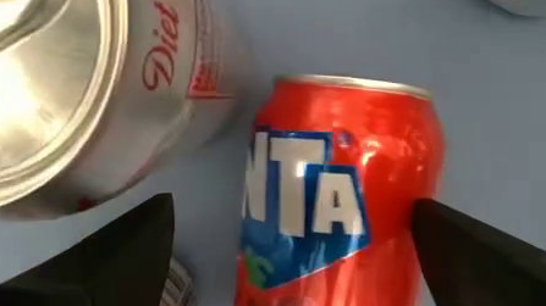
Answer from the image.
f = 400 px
Q1. Quick one: fingertip distance to the red Fanta can at (x=335, y=207), in cm? Answer in a sentence.
A1. That's about 1.5 centimetres.

